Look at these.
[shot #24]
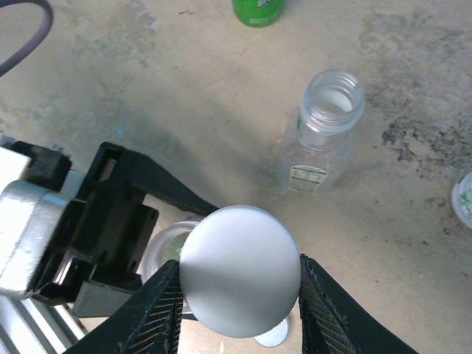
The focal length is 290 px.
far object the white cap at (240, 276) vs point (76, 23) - Point (76, 23).
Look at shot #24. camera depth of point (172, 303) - 8.0 cm.
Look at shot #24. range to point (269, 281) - 8.7 cm.
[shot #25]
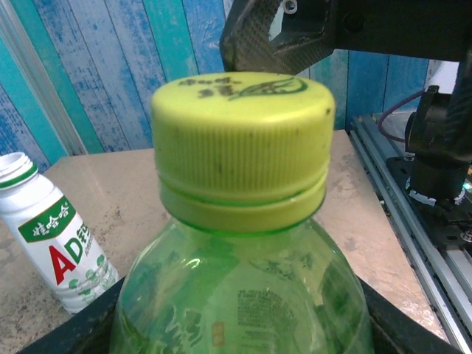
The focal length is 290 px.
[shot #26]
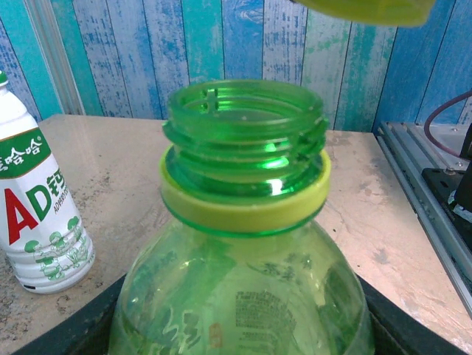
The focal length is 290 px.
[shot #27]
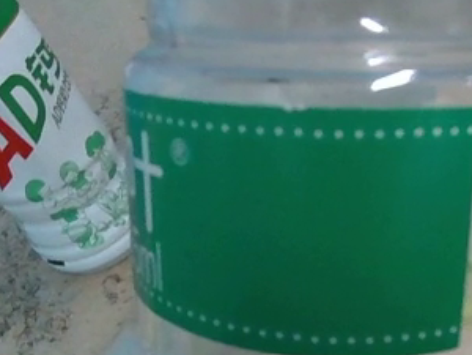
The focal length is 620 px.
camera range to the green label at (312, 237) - 11.9 cm.
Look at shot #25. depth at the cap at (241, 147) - 4.9 cm.
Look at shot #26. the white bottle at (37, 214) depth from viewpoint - 22.0 cm.
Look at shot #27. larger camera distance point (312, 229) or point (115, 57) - Point (115, 57).
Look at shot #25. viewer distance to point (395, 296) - 30.1 cm.
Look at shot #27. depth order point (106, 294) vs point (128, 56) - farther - Point (128, 56).
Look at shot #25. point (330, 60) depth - 61.0 cm.
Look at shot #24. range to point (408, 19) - 38.1 cm.
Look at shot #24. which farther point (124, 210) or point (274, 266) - Point (124, 210).
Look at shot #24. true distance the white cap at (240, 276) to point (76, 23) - 50.3 cm.
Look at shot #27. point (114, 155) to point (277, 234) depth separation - 20.0 cm.
